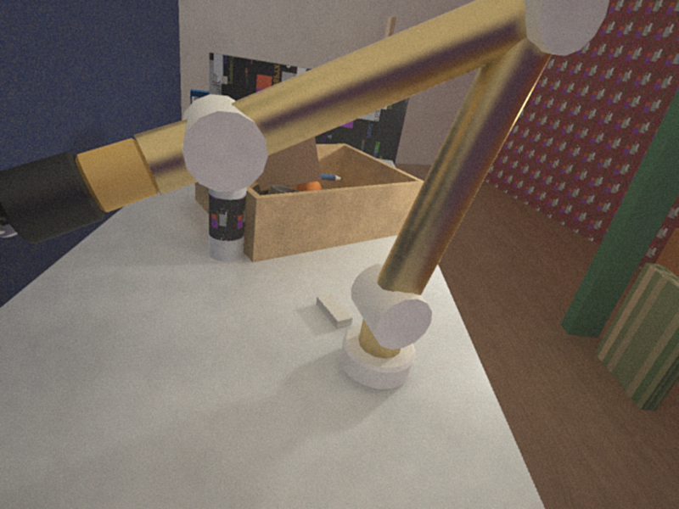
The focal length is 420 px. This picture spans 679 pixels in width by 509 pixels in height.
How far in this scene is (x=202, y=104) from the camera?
378 mm

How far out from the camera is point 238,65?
1.353m

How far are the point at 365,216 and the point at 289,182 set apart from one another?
0.571 ft

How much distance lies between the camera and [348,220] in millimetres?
819

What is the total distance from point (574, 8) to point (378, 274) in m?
0.315

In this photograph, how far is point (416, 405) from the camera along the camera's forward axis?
1.628ft

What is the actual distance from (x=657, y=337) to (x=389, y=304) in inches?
69.99

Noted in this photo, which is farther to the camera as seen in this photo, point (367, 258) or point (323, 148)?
point (323, 148)

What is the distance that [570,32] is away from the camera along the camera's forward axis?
1.184ft

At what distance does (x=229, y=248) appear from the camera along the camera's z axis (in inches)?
27.94

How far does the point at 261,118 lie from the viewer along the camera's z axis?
0.365m

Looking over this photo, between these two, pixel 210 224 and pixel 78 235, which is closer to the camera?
pixel 210 224

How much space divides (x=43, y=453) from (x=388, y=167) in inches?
31.69

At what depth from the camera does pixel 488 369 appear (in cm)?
181.8

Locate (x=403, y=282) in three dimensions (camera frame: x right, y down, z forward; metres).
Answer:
(0.071, 0.032, 0.464)

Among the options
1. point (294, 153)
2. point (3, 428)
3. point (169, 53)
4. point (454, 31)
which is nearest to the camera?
point (454, 31)

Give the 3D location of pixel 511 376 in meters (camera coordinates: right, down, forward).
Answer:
(0.744, 0.527, 1.801)
